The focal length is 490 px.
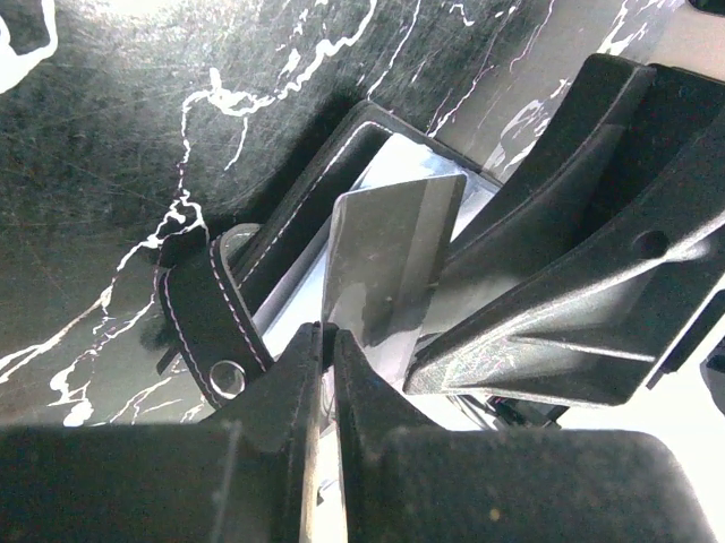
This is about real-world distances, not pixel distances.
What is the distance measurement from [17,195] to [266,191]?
0.191 ft

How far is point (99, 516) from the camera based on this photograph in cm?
2.9

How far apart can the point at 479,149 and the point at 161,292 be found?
0.443ft

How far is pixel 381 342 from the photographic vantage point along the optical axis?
5.47 inches

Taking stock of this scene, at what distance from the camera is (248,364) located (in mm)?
116

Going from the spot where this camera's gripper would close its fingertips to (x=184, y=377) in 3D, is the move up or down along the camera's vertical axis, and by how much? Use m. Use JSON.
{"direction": "down", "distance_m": 0.020}

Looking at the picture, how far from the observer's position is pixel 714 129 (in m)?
0.133

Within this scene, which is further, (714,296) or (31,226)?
(714,296)

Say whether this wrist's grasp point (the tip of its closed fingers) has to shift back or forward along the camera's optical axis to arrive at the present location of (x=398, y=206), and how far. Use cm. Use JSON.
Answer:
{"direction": "back", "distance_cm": 3.4}

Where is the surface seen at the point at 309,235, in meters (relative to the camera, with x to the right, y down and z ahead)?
(-0.015, -0.010, 0.138)

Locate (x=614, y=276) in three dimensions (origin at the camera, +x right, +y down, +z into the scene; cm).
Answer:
(6.9, 0.1, 13.9)

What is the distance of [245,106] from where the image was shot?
3.93 inches

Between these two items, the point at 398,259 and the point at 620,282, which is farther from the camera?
the point at 620,282

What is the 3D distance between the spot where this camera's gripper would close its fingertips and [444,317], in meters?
0.041

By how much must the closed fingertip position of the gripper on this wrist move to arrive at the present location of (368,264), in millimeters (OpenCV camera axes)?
(13, -21, -30)

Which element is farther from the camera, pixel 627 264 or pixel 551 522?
pixel 627 264

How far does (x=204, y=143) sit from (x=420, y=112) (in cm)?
7.2

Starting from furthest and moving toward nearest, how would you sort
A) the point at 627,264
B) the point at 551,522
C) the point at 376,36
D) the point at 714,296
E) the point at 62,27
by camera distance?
the point at 714,296 → the point at 627,264 → the point at 376,36 → the point at 62,27 → the point at 551,522

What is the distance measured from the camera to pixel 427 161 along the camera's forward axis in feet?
0.502

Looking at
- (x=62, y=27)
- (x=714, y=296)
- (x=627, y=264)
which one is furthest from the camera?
(x=714, y=296)

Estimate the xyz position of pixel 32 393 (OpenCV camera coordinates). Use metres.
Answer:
(-0.087, 0.032, 0.123)

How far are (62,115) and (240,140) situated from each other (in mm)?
38

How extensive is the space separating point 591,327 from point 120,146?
0.143m

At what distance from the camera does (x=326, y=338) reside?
0.128 m

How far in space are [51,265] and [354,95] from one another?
7.8 cm

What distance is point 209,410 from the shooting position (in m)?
0.217

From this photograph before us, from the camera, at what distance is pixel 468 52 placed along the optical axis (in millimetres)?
140
